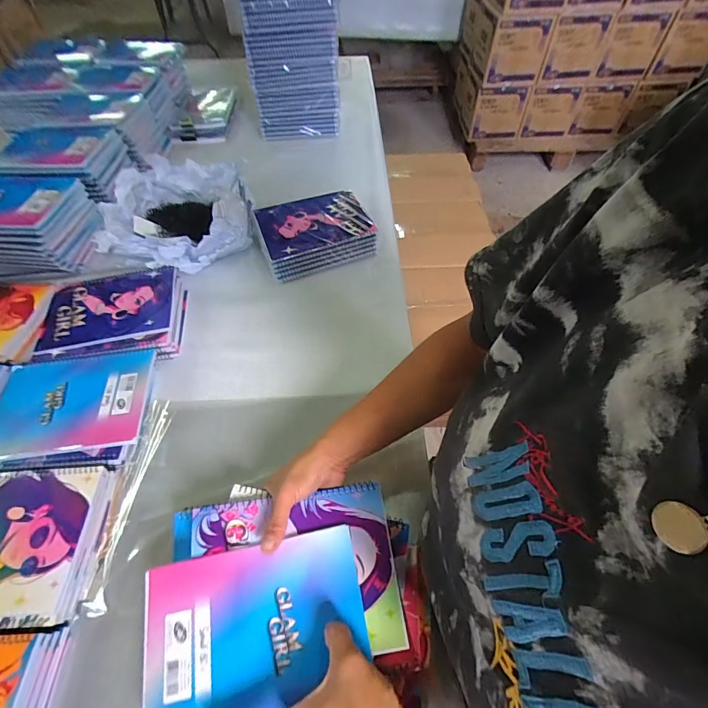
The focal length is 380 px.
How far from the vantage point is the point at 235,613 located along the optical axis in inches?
13.93

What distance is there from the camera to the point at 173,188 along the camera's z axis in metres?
0.77

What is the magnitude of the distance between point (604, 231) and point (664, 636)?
0.555ft

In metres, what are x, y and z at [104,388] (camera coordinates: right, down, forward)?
(-0.346, 0.048, 0.528)

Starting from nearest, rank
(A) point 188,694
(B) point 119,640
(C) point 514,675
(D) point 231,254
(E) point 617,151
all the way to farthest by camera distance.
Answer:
(C) point 514,675 < (E) point 617,151 < (A) point 188,694 < (B) point 119,640 < (D) point 231,254

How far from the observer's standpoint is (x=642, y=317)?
166 mm

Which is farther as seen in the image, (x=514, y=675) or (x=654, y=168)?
(x=514, y=675)

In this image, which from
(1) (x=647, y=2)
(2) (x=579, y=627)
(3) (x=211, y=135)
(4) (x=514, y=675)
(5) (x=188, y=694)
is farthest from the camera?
(1) (x=647, y=2)

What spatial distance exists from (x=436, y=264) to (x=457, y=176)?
1.524 feet

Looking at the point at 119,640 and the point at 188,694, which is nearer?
the point at 188,694

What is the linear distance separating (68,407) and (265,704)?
428 mm

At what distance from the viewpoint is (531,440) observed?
0.21m

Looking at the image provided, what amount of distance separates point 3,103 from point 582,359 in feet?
4.64

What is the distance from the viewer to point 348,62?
3.829 feet

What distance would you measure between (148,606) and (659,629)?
15.55 inches

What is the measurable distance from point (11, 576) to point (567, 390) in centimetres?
54.6

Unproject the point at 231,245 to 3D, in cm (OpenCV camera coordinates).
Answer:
(-22.0, -19.6, 68.5)

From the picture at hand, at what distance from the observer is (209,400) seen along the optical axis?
558mm

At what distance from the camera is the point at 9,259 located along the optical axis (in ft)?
2.21

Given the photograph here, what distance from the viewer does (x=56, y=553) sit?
0.40 m

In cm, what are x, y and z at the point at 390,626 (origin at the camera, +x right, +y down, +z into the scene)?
(3.3, 25.2, 35.2)

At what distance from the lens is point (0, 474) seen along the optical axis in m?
0.46

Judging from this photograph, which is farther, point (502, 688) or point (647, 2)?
point (647, 2)
